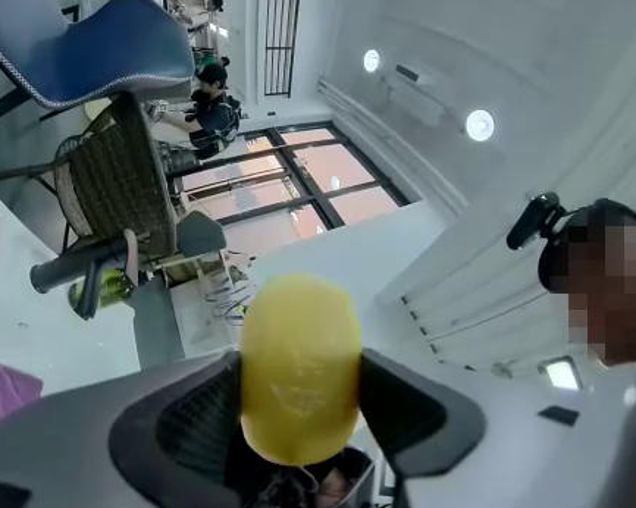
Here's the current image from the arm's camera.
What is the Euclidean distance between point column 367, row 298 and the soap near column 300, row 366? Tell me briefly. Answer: 2.79 metres or so.
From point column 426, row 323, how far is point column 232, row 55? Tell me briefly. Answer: About 6.11 metres.
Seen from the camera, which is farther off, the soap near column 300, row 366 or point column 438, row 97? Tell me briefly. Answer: Probably point column 438, row 97.
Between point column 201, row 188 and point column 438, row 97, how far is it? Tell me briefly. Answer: About 4.62 metres, straight-line.
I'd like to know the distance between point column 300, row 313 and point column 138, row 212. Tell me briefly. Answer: Around 0.55 metres, point to point.
